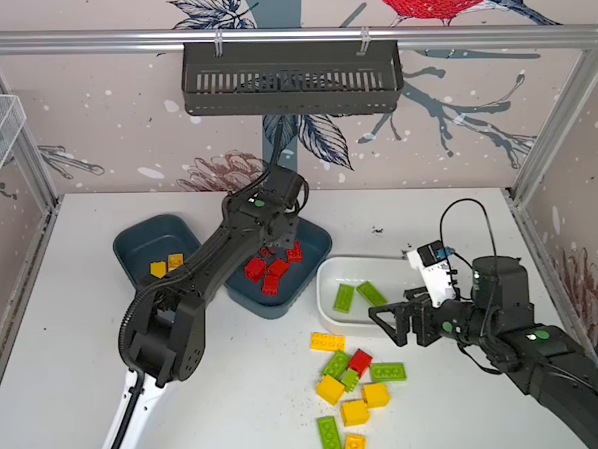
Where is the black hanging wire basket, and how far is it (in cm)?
(364, 75), 97.4 cm
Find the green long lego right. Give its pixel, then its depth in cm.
(382, 373), 93.5 cm
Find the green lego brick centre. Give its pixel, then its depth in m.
(336, 367), 0.941 m
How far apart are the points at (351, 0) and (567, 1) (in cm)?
40.5
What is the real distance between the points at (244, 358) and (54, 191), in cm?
69.1
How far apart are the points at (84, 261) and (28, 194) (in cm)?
26.0
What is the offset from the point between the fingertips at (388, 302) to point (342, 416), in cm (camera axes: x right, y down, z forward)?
-6.8, 20.9, 5.3
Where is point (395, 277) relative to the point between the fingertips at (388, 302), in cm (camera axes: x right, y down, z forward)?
7.9, -2.2, 24.5
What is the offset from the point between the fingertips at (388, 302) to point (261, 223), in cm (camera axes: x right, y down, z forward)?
-21.2, -12.9, -7.1
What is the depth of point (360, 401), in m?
0.883
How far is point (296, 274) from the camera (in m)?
1.033
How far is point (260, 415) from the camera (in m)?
0.891
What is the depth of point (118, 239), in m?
1.090
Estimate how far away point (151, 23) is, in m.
0.968
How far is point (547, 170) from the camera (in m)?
1.190
